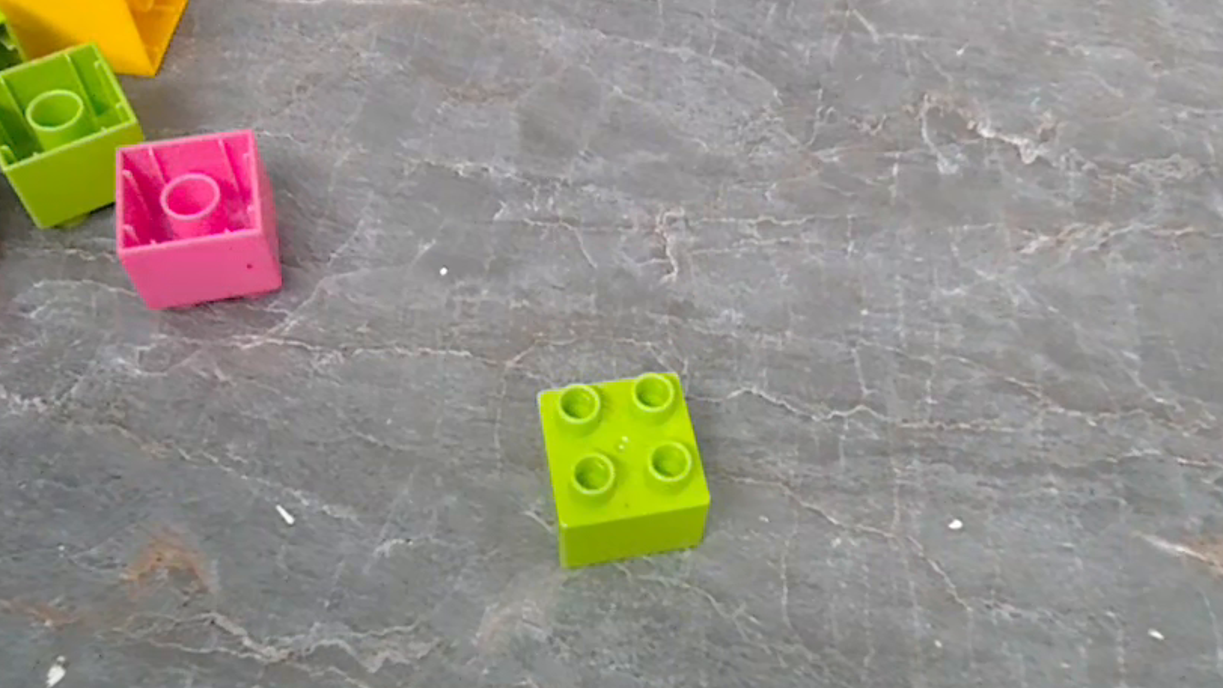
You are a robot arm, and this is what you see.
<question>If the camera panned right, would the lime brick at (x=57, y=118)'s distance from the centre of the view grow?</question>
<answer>Yes.</answer>
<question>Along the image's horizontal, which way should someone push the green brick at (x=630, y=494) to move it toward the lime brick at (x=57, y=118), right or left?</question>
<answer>Left.</answer>
